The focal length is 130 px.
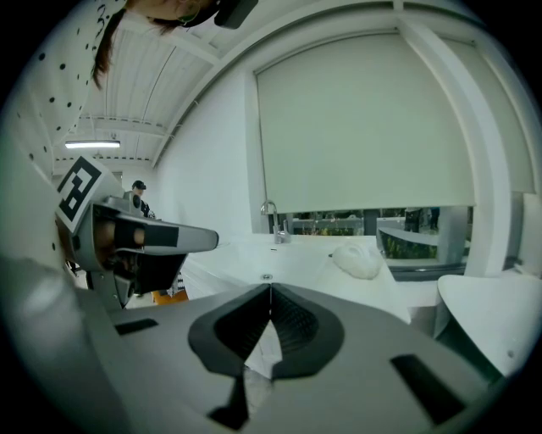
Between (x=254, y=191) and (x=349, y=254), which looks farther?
(x=254, y=191)

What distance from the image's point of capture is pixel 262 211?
62.6 cm

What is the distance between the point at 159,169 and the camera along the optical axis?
2476 millimetres

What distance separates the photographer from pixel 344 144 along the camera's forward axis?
0.70 meters

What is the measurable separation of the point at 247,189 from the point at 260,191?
0.13m

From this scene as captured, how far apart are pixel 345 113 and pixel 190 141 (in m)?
1.84

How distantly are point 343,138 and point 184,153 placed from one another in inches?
78.98

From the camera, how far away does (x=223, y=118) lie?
1026mm

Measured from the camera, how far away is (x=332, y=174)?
765 millimetres

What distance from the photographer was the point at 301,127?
829 millimetres

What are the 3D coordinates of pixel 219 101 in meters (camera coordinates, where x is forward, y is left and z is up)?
(1.060, 0.588, 1.255)

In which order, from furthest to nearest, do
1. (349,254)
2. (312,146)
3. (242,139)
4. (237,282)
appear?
1. (242,139)
2. (312,146)
3. (349,254)
4. (237,282)

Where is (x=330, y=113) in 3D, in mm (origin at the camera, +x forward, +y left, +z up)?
(700, -397, 710)

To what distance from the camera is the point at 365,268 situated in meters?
0.30

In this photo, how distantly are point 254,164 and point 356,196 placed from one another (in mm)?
777

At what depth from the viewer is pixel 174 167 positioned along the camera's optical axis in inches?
70.06

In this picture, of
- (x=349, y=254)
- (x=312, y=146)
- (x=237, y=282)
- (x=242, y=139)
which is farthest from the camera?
(x=242, y=139)

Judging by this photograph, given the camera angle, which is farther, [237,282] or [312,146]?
[312,146]

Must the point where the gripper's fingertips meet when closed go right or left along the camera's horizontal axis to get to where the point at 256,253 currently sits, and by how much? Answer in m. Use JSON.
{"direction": "left", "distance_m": 0.096}

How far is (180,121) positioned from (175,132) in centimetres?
26.9

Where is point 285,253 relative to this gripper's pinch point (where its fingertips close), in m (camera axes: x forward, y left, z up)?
(0.543, -0.072, -0.143)

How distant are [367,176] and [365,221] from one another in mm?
287

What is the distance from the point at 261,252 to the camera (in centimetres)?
73.2

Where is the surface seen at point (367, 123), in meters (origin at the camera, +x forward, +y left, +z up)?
(0.590, -0.598, 0.583)

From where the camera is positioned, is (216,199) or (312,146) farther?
(216,199)

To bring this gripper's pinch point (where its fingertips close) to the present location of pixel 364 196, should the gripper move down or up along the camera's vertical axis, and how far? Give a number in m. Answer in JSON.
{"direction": "up", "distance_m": 0.171}

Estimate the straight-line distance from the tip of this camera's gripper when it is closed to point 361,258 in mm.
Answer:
357
